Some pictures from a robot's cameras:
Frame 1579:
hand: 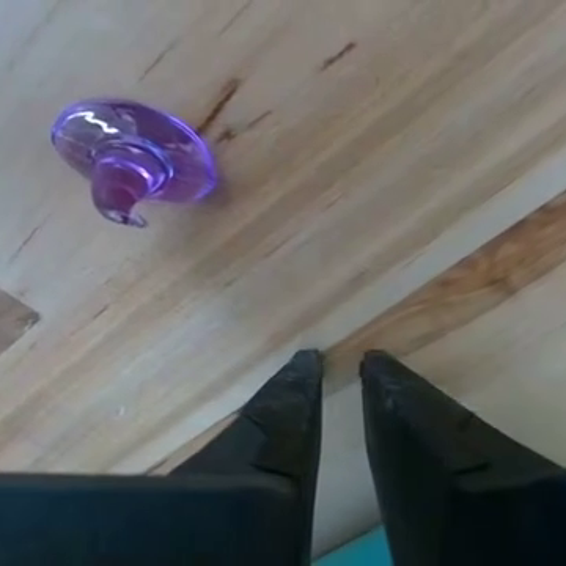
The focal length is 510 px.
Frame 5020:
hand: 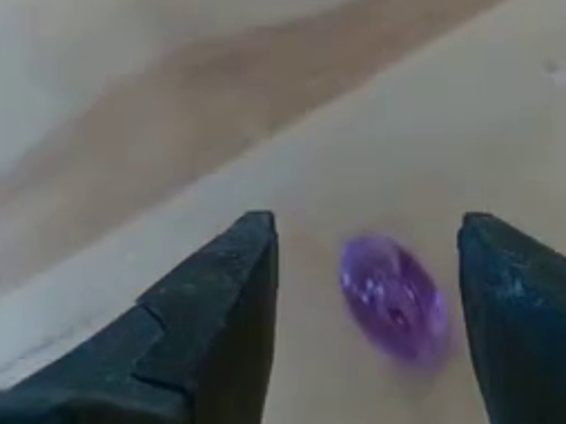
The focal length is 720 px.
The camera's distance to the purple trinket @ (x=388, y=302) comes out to 12.3 centimetres.
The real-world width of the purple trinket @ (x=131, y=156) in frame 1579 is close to 1.7 centimetres.
